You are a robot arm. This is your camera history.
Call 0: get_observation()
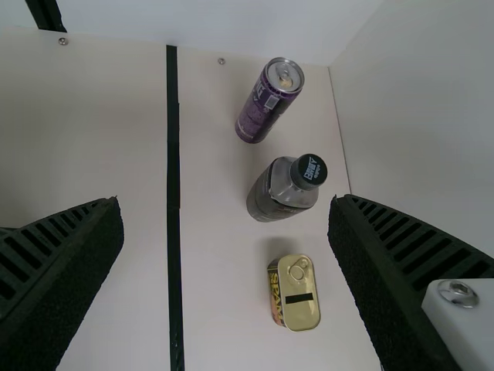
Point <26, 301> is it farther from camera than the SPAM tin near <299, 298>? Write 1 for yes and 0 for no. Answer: 0
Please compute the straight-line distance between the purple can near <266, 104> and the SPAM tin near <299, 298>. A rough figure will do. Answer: My estimate is 27 cm.
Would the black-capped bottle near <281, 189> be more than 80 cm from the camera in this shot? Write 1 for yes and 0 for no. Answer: 0
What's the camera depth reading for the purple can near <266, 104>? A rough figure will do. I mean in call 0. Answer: 41 cm.
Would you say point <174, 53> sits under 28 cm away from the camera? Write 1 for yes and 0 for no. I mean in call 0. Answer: 0
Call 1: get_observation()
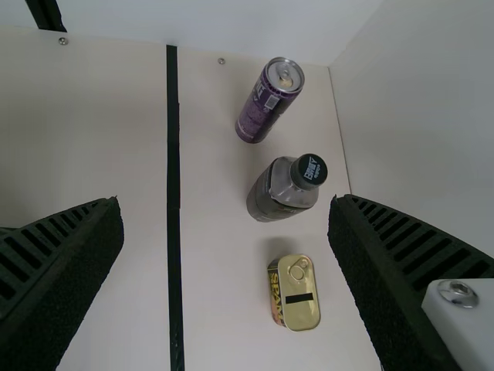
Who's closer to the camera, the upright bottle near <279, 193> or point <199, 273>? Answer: The upright bottle near <279, 193> is closer to the camera.
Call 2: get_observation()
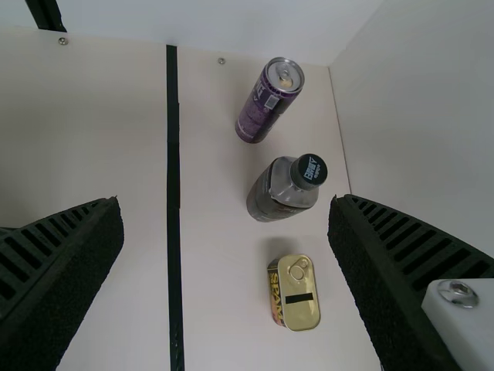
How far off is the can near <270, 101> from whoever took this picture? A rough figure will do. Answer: The can near <270, 101> sits about 40 cm away.
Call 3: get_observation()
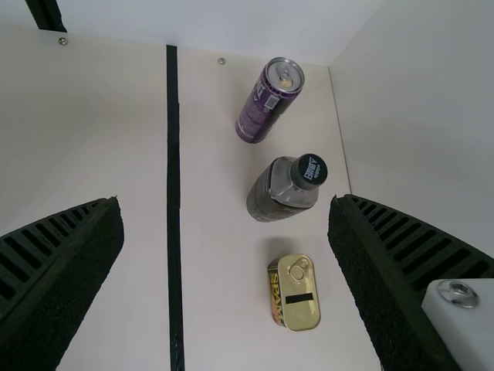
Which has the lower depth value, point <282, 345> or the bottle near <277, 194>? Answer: The bottle near <277, 194>, it seems.
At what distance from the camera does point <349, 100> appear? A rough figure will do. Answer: Point <349, 100> sits about 55 cm away.
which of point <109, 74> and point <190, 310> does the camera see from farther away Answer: It would be point <109, 74>.
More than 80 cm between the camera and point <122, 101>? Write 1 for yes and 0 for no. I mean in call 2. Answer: 0
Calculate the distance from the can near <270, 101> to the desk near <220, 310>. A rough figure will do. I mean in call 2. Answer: It comes to 29 cm.
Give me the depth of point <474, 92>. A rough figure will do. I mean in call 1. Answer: Roughly 34 cm from the viewpoint.
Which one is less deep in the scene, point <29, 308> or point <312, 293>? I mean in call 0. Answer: Looks like point <29, 308>.
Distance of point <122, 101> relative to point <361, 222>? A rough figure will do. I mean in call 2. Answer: Somewhere around 47 cm.
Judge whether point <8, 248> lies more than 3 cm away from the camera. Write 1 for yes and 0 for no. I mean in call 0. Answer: 1
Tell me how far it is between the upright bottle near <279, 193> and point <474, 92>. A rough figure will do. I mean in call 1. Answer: 25 cm or so.
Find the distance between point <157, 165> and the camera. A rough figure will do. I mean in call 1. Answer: I'd say 46 cm.
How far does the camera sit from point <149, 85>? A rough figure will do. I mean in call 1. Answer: Its depth is about 50 cm.
